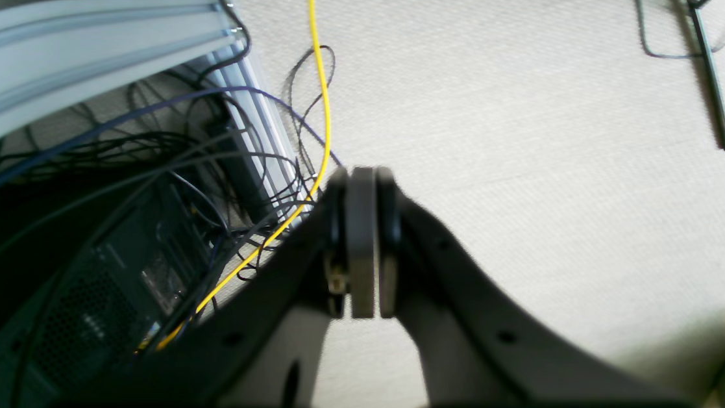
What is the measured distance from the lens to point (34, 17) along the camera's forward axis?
222 millimetres

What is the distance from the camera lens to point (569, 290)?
796mm

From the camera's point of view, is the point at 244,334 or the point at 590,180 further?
the point at 590,180

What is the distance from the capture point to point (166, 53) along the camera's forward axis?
33.3cm

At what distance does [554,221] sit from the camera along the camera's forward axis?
0.708 meters

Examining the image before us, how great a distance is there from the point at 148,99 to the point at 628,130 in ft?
2.696

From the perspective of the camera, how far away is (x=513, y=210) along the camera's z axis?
69.2 centimetres

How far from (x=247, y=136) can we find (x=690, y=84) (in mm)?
757

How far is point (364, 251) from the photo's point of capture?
0.298ft

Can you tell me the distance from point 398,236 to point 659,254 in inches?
36.63

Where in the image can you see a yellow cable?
(323, 87)

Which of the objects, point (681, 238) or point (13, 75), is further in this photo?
point (681, 238)

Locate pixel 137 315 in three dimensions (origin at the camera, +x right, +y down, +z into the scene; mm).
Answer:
(-277, 137, 441)

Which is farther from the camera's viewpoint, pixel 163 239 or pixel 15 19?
pixel 163 239

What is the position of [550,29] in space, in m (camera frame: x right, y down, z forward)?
(0.293, -0.272, 0.550)

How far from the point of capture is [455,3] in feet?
1.745

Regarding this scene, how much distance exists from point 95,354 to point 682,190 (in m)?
0.986

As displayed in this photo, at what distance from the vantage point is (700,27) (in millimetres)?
543
